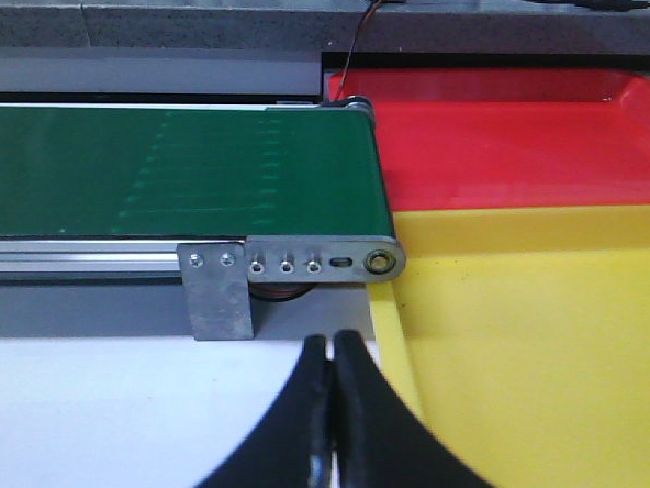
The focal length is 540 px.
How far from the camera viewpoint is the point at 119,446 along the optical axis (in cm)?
25.7

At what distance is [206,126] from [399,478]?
0.33 metres

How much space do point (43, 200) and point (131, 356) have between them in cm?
9.6

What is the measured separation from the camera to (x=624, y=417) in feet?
0.89

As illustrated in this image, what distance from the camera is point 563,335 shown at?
0.31m

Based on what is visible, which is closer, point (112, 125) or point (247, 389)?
point (247, 389)

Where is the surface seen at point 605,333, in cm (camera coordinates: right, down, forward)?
(16.0, 5.1, 31.2)

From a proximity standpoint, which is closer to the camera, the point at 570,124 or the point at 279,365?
the point at 279,365

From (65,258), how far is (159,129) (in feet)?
0.40

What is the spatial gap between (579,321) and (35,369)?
0.30m

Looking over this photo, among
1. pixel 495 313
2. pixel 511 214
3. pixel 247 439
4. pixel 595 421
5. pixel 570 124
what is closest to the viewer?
pixel 247 439

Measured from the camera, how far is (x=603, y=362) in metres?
0.30

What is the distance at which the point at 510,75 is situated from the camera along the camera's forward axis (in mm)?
547

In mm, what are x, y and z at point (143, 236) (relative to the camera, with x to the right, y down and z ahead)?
(-90, -4, 269)

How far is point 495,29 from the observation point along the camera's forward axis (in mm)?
504

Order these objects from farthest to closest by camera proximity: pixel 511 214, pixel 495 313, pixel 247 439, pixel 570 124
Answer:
pixel 570 124 → pixel 511 214 → pixel 495 313 → pixel 247 439

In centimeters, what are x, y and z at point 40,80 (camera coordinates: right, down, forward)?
(-28.6, -16.4, 54.4)

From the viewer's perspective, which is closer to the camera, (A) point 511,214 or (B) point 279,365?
(B) point 279,365

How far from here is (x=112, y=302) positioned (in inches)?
12.94

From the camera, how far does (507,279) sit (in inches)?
13.62

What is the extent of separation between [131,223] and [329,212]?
0.10 metres

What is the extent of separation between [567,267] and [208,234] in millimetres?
235

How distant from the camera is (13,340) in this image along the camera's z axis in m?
0.31
